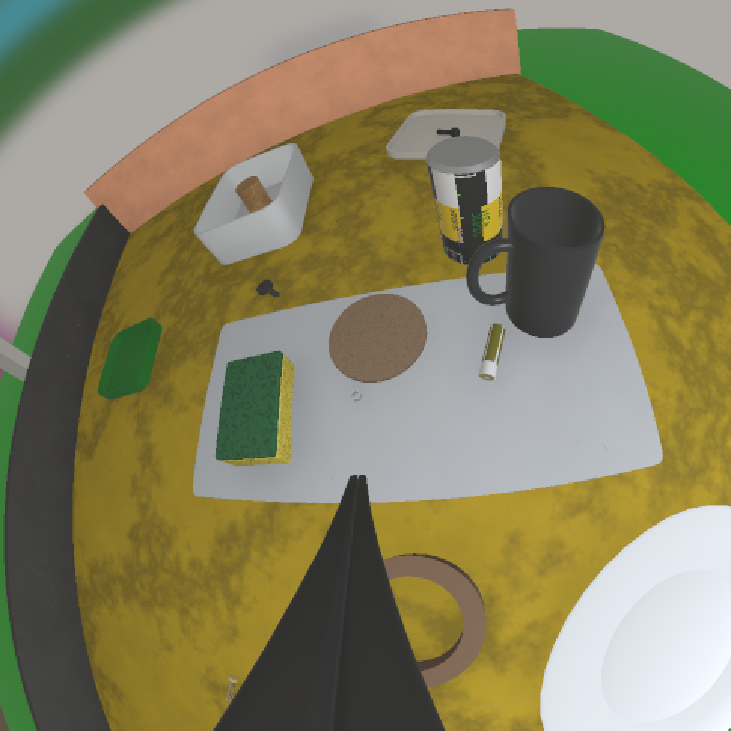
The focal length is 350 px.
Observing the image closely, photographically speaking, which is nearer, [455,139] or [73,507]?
[455,139]

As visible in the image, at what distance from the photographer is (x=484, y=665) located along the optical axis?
183 millimetres

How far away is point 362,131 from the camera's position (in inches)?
22.29

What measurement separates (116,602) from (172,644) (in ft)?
0.363

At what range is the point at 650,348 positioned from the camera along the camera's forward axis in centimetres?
24.6

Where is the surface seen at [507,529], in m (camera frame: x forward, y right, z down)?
(0.228, 0.105, 0.124)

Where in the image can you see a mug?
(540, 267)

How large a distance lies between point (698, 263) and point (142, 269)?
89.3 cm

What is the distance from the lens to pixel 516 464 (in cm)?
24.7

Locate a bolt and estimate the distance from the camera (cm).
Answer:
(231, 686), 21.3 cm

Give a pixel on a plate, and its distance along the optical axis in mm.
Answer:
[647,624], 149 mm

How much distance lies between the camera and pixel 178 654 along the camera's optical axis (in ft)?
0.799

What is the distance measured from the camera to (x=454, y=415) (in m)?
0.281

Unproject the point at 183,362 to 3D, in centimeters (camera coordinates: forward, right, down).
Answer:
(41.6, -23.8, -0.4)

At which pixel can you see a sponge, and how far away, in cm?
(256, 410), 30.5 cm

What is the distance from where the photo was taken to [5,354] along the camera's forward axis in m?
1.532

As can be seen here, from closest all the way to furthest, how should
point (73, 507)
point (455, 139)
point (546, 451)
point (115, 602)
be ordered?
point (546, 451)
point (455, 139)
point (115, 602)
point (73, 507)

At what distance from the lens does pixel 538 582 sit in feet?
0.661

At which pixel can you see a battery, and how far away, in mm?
(492, 351), 280 mm

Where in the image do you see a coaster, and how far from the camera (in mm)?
(377, 338), 333 mm

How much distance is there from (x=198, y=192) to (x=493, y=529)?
830 mm

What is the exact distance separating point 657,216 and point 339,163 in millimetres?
490
